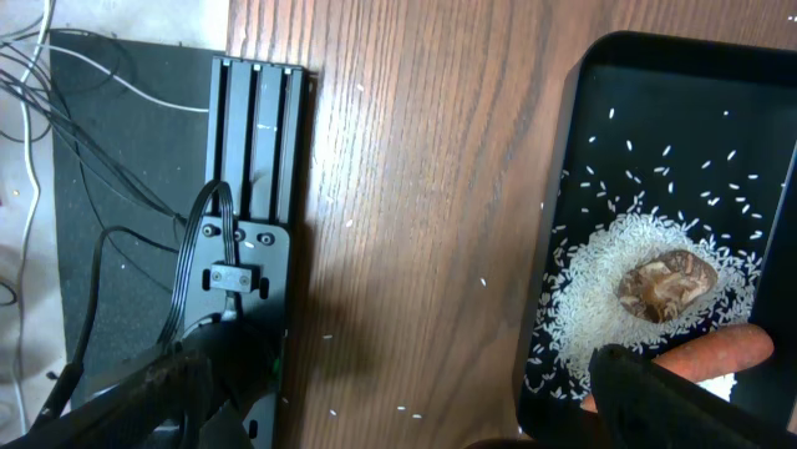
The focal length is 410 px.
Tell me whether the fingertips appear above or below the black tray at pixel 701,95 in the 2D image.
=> In the 2D image, the fingertips are below the black tray at pixel 701,95.
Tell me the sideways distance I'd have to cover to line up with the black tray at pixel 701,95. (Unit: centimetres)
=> Around 20.4 centimetres to the right.
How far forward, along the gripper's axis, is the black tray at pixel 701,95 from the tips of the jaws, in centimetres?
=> Around 21.3 centimetres to go.
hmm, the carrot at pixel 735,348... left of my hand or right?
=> The answer is right.
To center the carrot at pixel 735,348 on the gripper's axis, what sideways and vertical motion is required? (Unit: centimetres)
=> Move the gripper 23.2 centimetres to the right and 12.6 centimetres down.
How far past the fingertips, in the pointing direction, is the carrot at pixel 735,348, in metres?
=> Something like 0.142 metres.
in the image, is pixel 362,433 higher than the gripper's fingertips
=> No.
